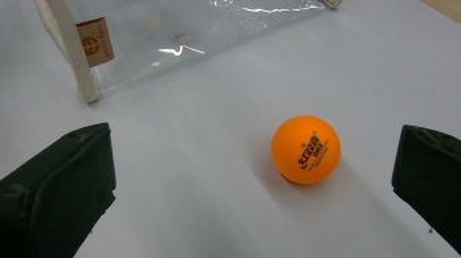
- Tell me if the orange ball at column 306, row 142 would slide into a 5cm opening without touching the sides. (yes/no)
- yes
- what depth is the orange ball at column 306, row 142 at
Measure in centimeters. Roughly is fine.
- It's roughly 15cm from the lens.
